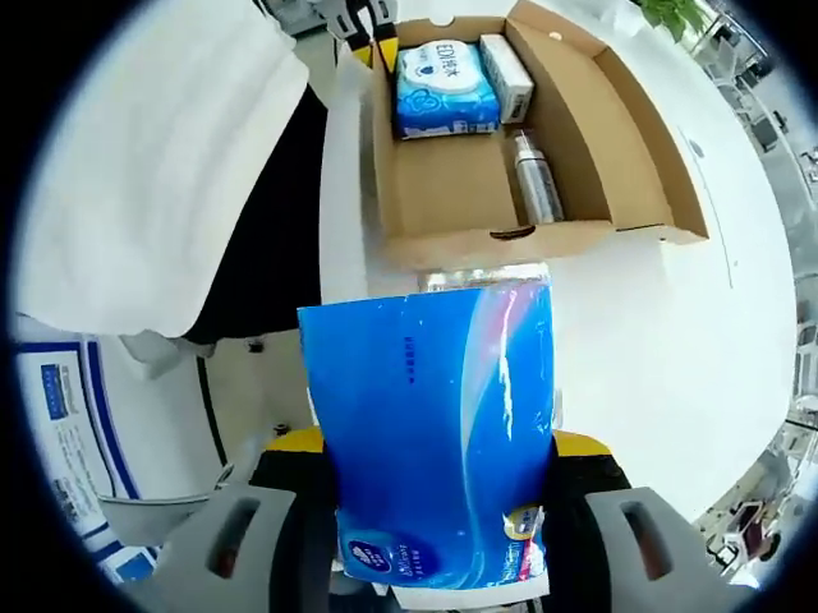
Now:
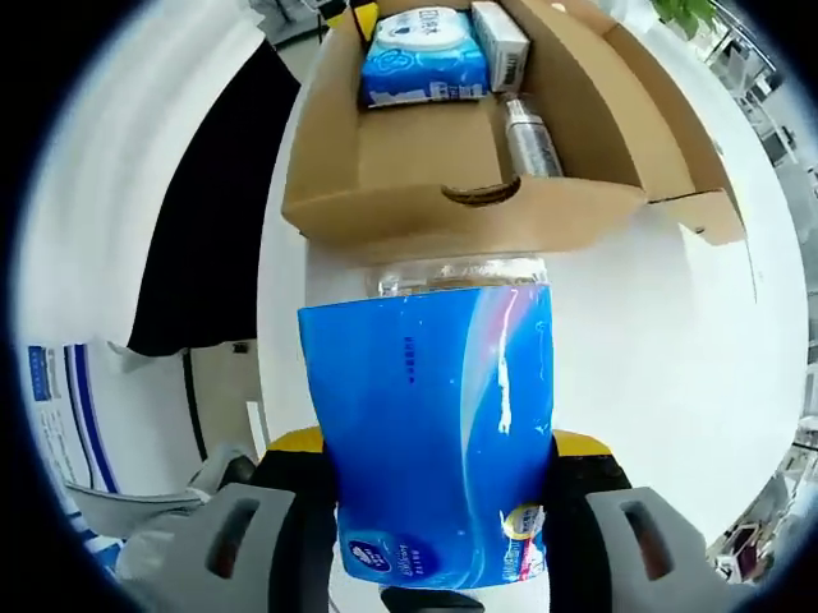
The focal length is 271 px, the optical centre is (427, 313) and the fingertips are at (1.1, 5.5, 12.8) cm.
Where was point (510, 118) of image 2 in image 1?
[519, 154]
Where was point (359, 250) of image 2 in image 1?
[402, 256]
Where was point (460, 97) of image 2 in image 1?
[477, 131]
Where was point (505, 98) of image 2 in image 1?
[514, 134]
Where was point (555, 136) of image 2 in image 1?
[553, 169]
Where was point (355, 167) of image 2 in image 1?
[396, 195]
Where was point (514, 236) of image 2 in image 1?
[524, 249]
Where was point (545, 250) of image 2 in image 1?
[545, 257]
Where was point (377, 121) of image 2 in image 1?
[410, 152]
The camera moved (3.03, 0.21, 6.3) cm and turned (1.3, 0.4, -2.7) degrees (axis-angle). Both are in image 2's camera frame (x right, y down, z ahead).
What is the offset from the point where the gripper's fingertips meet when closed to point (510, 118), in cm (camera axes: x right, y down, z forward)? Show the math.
In image 1: (519, 154)
Lens distortion: too large to triangulate
Depth ≈ 15.4 cm
Right of the camera ≈ 6.1 cm
Down from the camera ≈ -14.3 cm
Offset = (right, down, depth) - fingertips = (6.1, -14.3, 15.4) - (1.1, 5.5, 12.8) = (5.0, -19.8, 2.6) cm
Between the fingers? no
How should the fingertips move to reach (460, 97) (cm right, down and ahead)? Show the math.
In image 1: (477, 131)
Lens distortion: too large to triangulate
Depth ≈ 17.3 cm
Right of the camera ≈ 2.8 cm
Down from the camera ≈ -18.1 cm
Offset = (right, down, depth) - fingertips = (2.8, -18.1, 17.3) - (1.1, 5.5, 12.8) = (1.7, -23.6, 4.5) cm
Between the fingers? no
